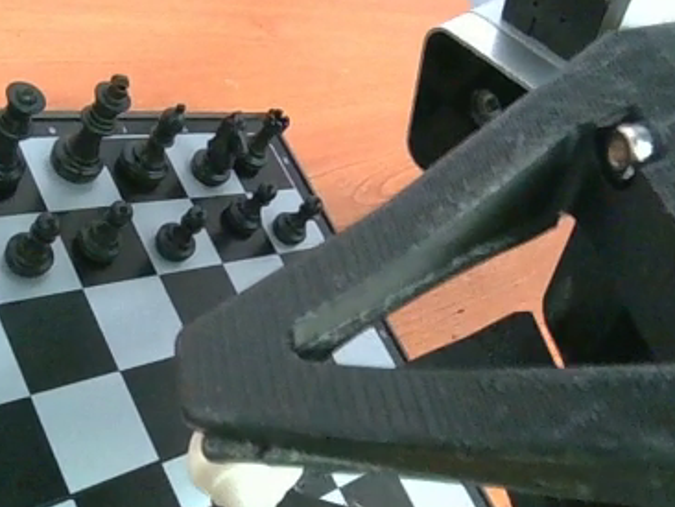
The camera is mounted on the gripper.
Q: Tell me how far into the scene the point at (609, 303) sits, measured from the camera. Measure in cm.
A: approx. 13.3 centimeters
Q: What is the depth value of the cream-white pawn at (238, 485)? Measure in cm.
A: approx. 9.1 centimeters
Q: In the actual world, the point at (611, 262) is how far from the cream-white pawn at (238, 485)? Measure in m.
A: approx. 0.058 meters
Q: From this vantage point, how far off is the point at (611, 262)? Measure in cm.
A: approx. 10.2 centimeters
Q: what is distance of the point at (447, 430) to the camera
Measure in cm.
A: approx. 8.1 centimeters
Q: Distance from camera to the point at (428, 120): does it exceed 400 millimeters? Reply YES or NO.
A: NO
